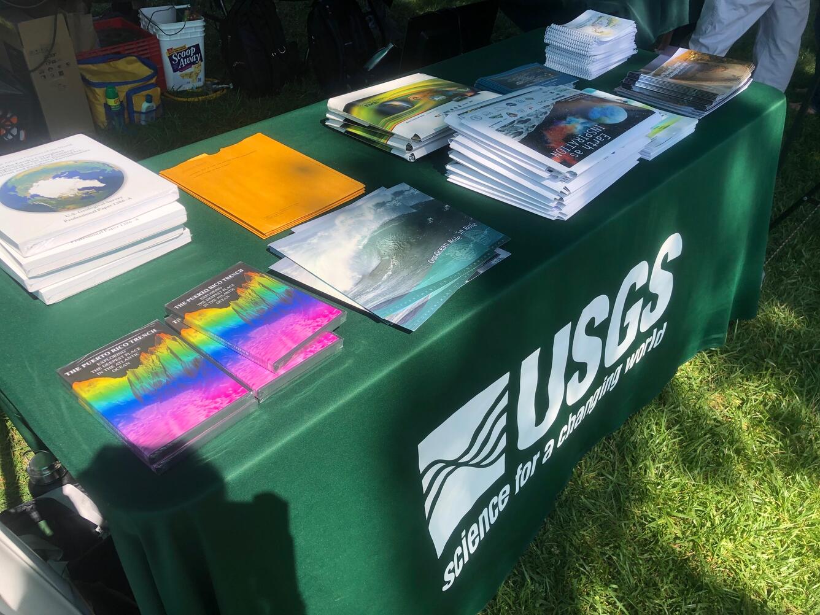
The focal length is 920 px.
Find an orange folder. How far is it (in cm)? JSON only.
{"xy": [263, 183], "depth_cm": 158.7}
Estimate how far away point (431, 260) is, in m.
1.43
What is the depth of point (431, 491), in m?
1.44
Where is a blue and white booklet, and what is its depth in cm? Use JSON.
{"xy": [393, 253], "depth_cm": 143.6}
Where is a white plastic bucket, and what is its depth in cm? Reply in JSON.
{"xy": [177, 45], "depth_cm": 311.0}
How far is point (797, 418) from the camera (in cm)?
197.9
